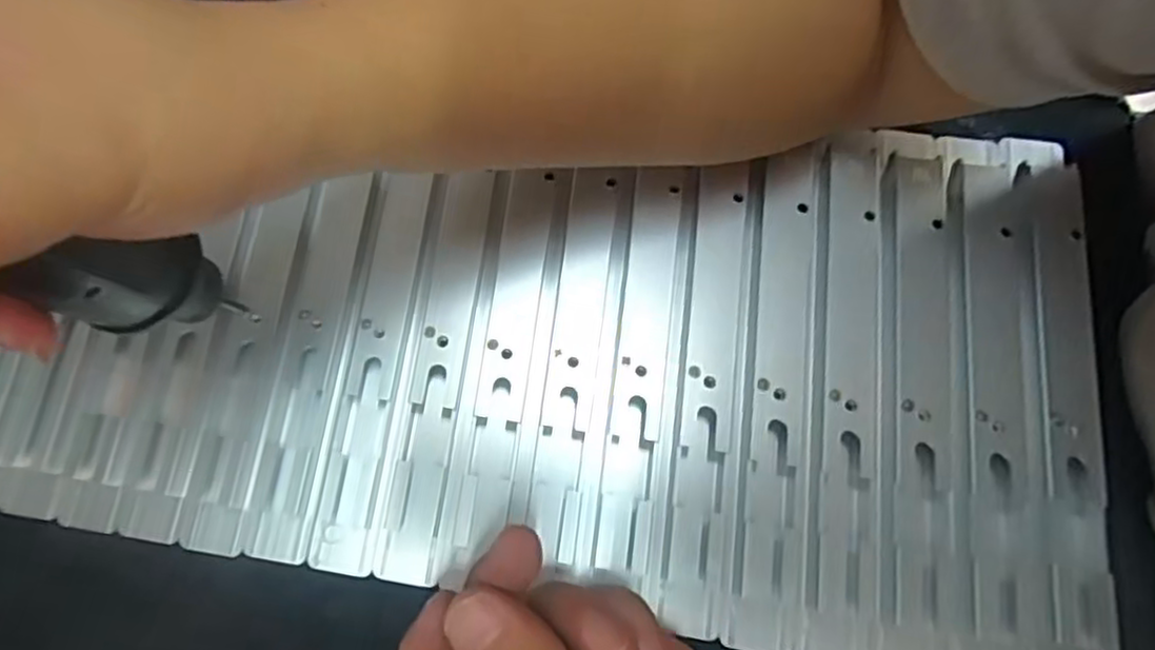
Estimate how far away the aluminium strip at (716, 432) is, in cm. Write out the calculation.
Opposite edges: (729, 170), (692, 637)
True size ≈ 17.8 cm
Apparent size = √((729 − 692)² + (637 − 170)²) = 468 px
Focal length ≈ 720 px
Distance = focal length × true size ÷ apparent size = 720 × 17.8 ÷ 468 = 27.4 cm
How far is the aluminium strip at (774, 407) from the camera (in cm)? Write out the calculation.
Opposite edges: (791, 156), (761, 649)
True size ≈ 19.3 cm
Apparent size = √((791 − 761)² + (649 − 156)²) = 494 px
Distance = focal length × true size ÷ apparent size = 720 × 19.3 ÷ 494 = 28.1 cm
